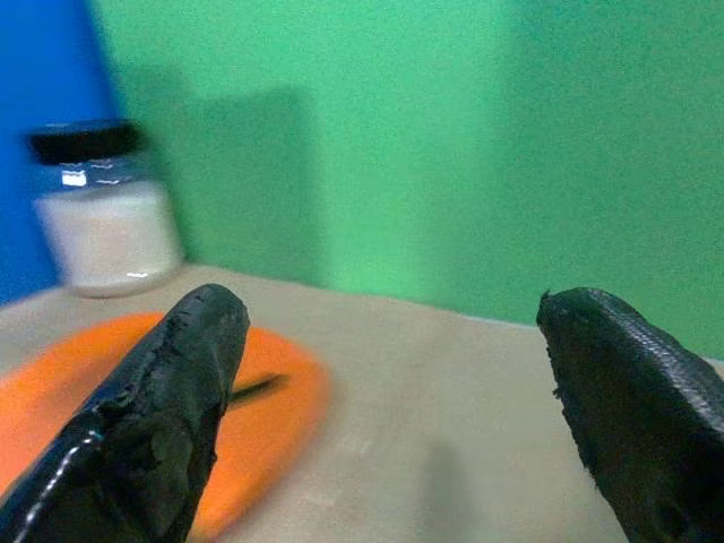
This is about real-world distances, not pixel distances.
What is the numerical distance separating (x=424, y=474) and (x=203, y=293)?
0.622ft

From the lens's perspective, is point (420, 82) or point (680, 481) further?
point (420, 82)

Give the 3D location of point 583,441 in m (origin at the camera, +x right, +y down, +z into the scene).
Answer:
(0.040, 0.032, 0.083)

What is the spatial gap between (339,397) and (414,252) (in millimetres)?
144

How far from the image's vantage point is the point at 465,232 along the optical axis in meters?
0.355

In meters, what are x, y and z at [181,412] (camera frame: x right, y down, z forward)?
(-0.026, 0.021, 0.066)

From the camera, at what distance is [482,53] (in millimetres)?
298

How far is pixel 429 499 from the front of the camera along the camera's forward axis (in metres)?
0.219

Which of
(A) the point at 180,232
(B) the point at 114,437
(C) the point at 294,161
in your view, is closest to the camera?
(B) the point at 114,437

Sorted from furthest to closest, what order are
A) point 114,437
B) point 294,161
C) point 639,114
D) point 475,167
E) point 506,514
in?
point 294,161 → point 475,167 → point 639,114 → point 506,514 → point 114,437

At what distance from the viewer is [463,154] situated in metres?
0.331

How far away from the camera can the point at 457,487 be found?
0.738 ft

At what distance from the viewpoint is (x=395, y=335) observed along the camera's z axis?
36.0 cm

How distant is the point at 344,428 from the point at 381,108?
0.758 ft

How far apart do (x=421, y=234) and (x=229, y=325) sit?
29.9 cm

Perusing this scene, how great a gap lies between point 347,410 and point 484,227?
16.9 centimetres

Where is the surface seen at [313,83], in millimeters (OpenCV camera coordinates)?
(-39, -148, 365)

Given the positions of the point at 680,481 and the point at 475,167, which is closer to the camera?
the point at 680,481

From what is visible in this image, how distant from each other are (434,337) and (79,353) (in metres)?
0.275

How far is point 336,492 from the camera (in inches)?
8.97

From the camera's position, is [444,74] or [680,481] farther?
[444,74]

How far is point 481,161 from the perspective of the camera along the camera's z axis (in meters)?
0.327

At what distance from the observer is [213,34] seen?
1.278 feet
